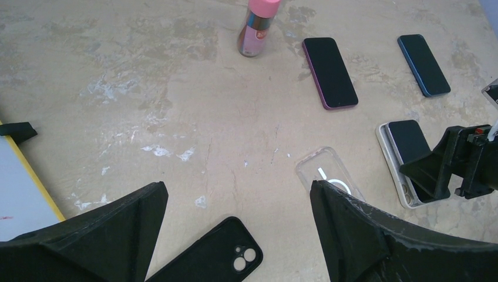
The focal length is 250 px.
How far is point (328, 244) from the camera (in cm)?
12.1
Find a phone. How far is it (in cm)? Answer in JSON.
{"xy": [327, 67], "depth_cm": 45.9}
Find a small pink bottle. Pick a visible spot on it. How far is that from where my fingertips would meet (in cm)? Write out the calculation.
Where the fingertips would meet: at (239, 186), depth ≈ 14.8 cm
Small pink bottle: at (258, 17), depth ≈ 35.1 cm
Forward = object depth − fingertip depth = 35.1 − 14.8 = 20.3 cm
Right of the fingertips ≈ 1.6 cm
Down from the fingertips ≈ -20.1 cm
Total distance = √(forward² + right² + down²) = √(20.3² + 1.6² + (-20.1)²) = 28.6 cm
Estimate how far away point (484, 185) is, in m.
0.326
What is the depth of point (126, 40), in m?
0.390
